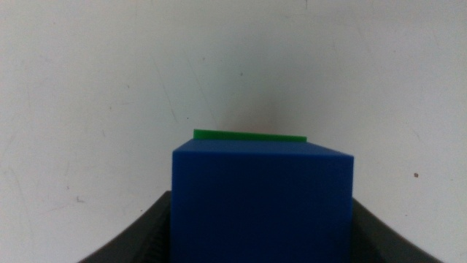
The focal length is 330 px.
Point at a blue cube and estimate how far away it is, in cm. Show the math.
Location: (261, 208)
Opposite edges: (171, 201), (351, 201)
Size in pixels = 351 - 171 = 180 px
True size: about 5.5 cm
Distance from the camera = focal length * true size / size in pixels = 330 * 5.5 / 180 = 10.1 cm
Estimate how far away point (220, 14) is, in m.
0.24
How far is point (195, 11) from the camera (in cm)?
24.3
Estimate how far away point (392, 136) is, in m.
0.25
